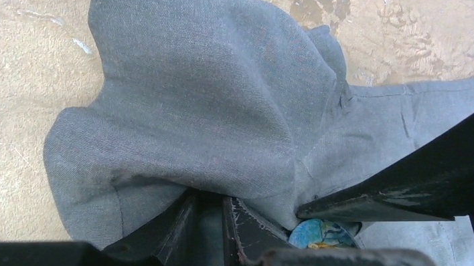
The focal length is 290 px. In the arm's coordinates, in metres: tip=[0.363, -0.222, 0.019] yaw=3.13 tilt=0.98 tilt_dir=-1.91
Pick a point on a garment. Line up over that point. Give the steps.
Garment: at (227, 113)
Spot straight below the gripper: (210, 191)
Offset right in the picture ≈ 0.000 m
Offset up in the picture ≈ 0.037 m
Picture right, in the arm's axes = (cos(yaw), sin(yaw)) = (cos(3.13), sin(3.13)) = (-1.000, 0.012)
Picture up, in the arm's axes = (-sin(yaw), cos(yaw)) = (-0.012, -1.000)
Move = offset right · picture right + offset up · picture up = 0.000 · (-1.000, 0.012) + 0.037 · (-0.012, -1.000) = (0.000, -0.037) m
Target = tip + move = (0.363, -0.222) + (0.000, -0.037) = (0.363, -0.259) m
Distance to move = √(0.000² + (-0.037)²) = 0.037 m
Lined up before the move (within 0.02 m)? 0.037 ≥ 0.02, so no
